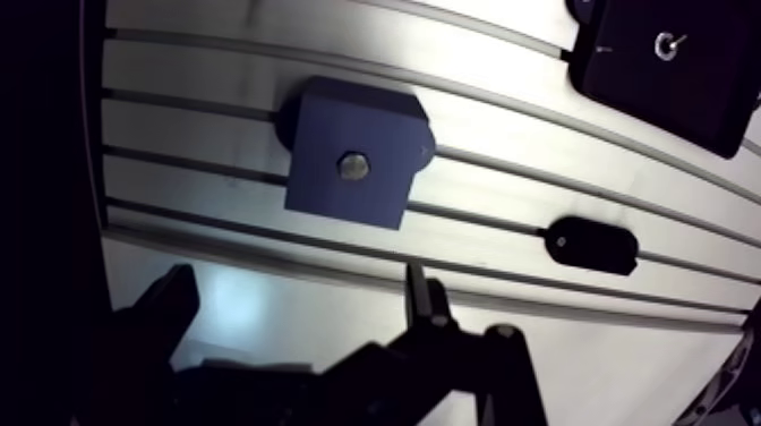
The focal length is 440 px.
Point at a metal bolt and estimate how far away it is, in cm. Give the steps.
Pixel: (352, 163)
Endpoints: (339, 165), (368, 165)
Size in the image = 368 − 339 = 29 px
Real size ≈ 1.7 cm
Depth = focal length × real size ÷ size in the image = 440 × 1.7 ÷ 29 = 25.8 cm
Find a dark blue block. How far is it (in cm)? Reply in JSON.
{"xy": [344, 119], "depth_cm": 24.2}
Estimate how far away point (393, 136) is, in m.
0.247
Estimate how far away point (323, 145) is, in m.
0.249
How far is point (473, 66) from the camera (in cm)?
29.3
